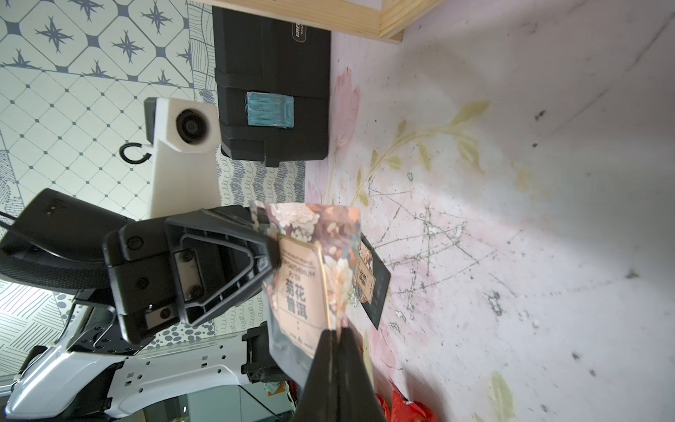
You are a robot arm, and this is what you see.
* **camera-to-spot at column 414, row 332 distance:** 21.6 cm
* **the spot at column 186, row 84 camera range:** 52.7 cm
* **estimated depth of the spot at column 238, row 157:** 38.6 cm
* **camera range to the spot at column 374, row 132:** 27.1 cm
* **closer to camera (the spot at column 171, row 179 vs the spot at column 604, row 236):** the spot at column 604, row 236
* **the spot at column 414, row 260 depth estimate:** 21.2 cm
* **line length the spot at column 414, row 332 to the spot at column 374, row 132:** 19.7 cm
